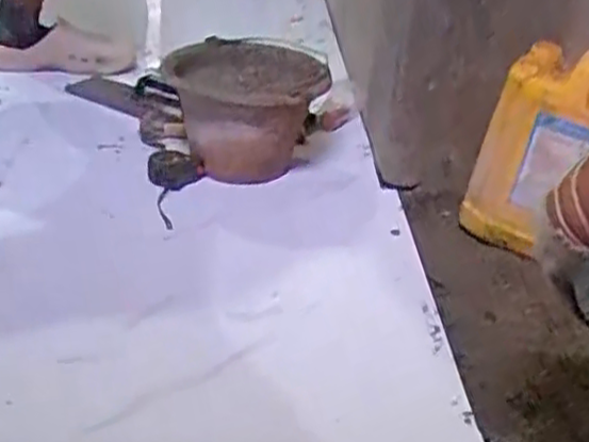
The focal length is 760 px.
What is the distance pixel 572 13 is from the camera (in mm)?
1081

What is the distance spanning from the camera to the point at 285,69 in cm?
120.1

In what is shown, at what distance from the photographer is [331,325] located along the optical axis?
0.905 m

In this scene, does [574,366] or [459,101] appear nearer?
[574,366]

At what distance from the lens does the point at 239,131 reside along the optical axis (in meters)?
1.095

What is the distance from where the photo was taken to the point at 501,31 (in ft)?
3.821

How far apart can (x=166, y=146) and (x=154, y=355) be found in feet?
1.557

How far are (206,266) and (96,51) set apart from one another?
26.89 inches

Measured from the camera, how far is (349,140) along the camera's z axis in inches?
53.50

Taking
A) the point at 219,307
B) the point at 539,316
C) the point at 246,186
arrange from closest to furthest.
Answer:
1. the point at 219,307
2. the point at 539,316
3. the point at 246,186

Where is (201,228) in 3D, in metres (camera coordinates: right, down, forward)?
(-0.129, 0.010, 1.051)

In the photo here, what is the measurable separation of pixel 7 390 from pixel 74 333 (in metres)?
0.086

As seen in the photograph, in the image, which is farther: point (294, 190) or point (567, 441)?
point (294, 190)

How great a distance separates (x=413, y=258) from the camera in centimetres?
104.9

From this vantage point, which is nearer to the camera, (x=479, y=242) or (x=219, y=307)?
(x=219, y=307)

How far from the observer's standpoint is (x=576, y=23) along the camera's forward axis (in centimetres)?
107.9

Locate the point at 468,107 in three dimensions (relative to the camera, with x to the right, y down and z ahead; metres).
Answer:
(0.263, -0.173, 1.169)

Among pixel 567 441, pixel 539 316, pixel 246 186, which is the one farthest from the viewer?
pixel 246 186

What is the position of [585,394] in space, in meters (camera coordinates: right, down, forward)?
(0.329, 0.197, 0.877)

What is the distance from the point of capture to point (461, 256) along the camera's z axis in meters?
1.134

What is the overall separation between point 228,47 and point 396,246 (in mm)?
405

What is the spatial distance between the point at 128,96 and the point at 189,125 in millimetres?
366

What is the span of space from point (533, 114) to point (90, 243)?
0.606 metres
